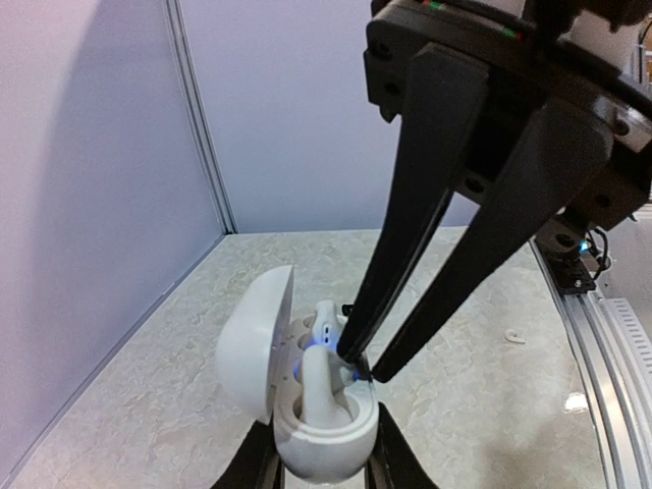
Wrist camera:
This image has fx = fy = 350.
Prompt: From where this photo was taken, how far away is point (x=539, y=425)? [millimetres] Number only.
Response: 285

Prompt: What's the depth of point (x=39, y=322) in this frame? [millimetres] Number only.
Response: 410

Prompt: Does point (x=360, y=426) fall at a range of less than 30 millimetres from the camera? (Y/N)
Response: N

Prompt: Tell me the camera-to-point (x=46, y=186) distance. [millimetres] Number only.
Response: 432

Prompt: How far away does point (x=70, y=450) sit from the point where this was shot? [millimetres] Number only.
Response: 330

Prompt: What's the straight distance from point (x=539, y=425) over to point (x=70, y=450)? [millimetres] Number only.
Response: 591

